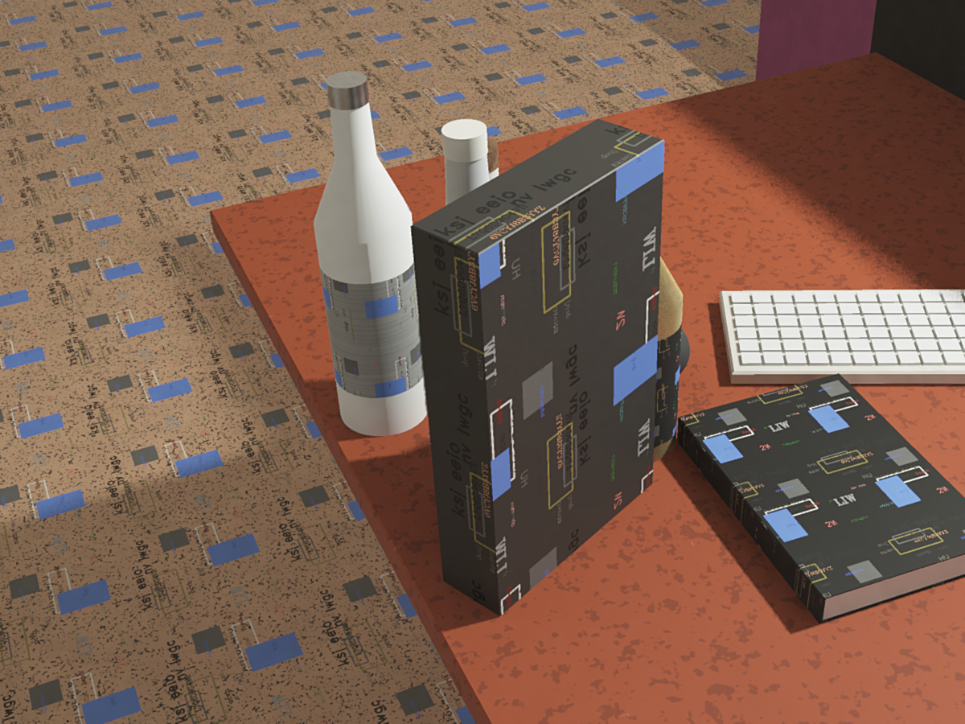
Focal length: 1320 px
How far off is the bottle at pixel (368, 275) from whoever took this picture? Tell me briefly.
Depth: 100.6 centimetres.
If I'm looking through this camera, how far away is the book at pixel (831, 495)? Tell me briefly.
97.5 centimetres from the camera.
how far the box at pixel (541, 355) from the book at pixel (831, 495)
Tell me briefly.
About 27.7 centimetres, straight-line.
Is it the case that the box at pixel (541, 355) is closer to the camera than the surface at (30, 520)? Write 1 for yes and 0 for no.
1
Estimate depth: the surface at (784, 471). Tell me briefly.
It's about 99.8 centimetres away.
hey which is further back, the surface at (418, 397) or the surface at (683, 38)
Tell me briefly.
The surface at (683, 38).
